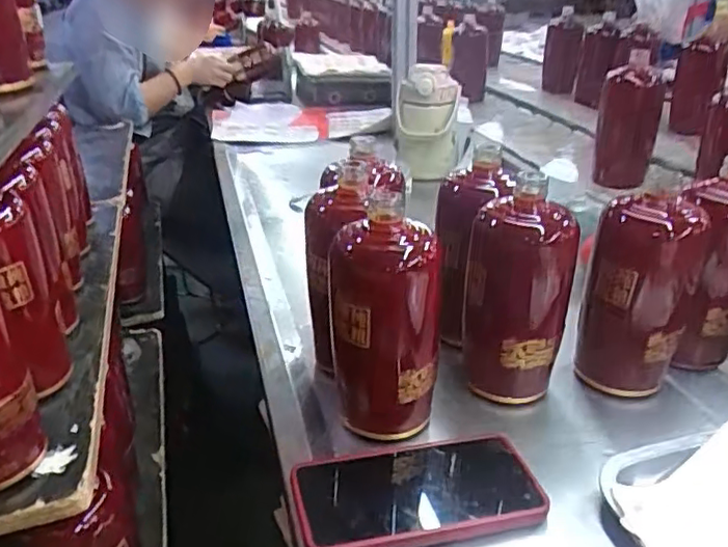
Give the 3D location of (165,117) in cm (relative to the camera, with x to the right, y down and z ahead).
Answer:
(-49.6, -38.9, 158.3)

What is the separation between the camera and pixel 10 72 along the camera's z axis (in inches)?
23.67

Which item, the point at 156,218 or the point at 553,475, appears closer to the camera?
the point at 553,475

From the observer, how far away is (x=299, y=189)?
1.270 m

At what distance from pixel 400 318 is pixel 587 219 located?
0.398 m

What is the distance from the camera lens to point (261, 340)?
0.621 metres

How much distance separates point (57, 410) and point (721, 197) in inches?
22.50

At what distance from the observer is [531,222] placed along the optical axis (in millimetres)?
488

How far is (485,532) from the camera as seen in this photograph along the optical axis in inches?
16.57

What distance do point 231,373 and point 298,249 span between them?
689 millimetres

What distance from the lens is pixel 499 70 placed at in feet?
6.752

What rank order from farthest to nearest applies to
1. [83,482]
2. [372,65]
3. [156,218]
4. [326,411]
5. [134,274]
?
1. [372,65]
2. [156,218]
3. [134,274]
4. [326,411]
5. [83,482]

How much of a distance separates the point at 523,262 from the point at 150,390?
0.580 metres

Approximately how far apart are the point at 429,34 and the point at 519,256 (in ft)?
5.453

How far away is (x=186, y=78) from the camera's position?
4.882 feet

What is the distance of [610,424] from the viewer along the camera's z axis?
534 mm

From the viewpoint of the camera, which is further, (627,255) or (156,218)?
(156,218)

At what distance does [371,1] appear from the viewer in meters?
2.011

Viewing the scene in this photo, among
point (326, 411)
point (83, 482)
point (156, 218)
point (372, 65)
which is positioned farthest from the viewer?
point (372, 65)

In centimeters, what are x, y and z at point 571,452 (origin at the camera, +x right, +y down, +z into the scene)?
(16.4, 14.1, 50.2)

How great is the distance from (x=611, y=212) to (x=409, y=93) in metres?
0.586

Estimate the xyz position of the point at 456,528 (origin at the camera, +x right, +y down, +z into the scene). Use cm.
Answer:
(6.0, 16.7, 41.3)

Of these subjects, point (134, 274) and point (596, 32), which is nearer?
point (134, 274)
